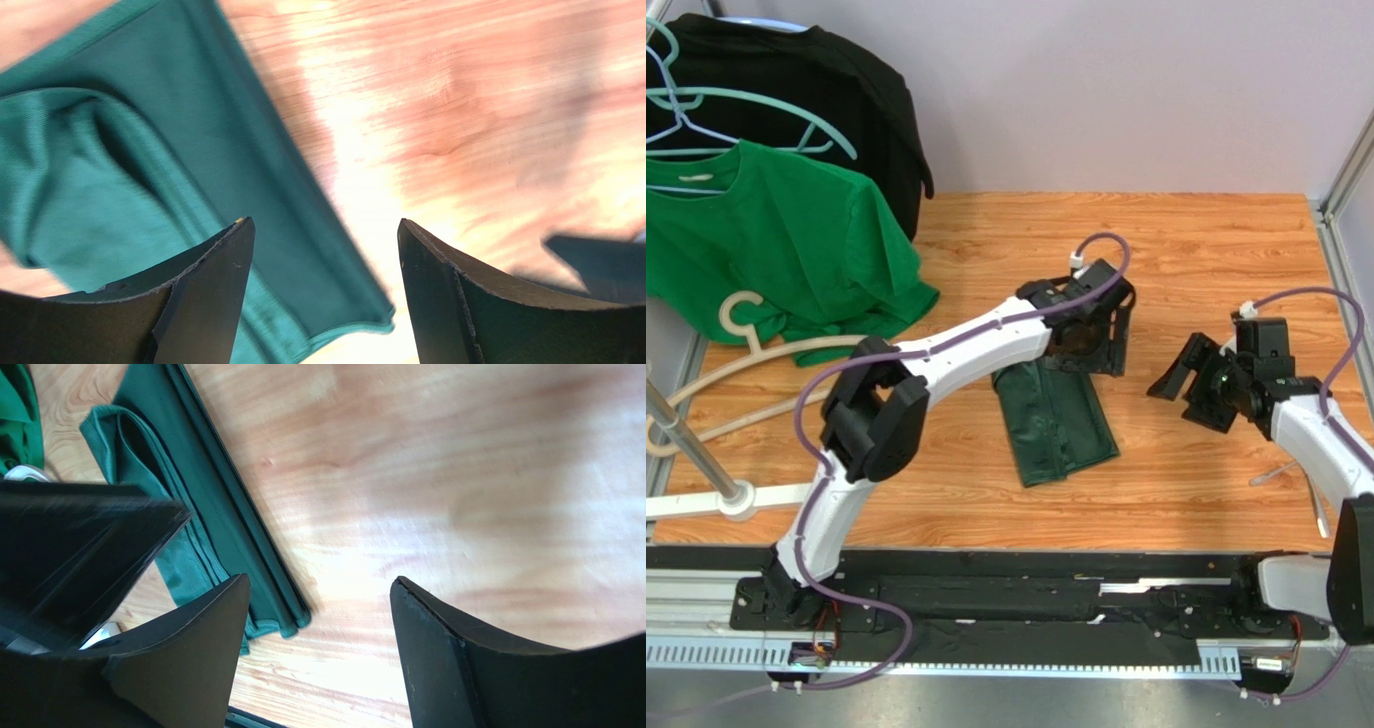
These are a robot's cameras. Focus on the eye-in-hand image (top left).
To get my fingers lined up with the cloth at (151, 151), which way and how far do I move sideways? Give it in meters. Answer in JSON. Count left as positive.

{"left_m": 0.097}

What's the depth of the cloth at (151, 151) in this frame? Give it in meters. Answer in JSON.

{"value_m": 0.180}

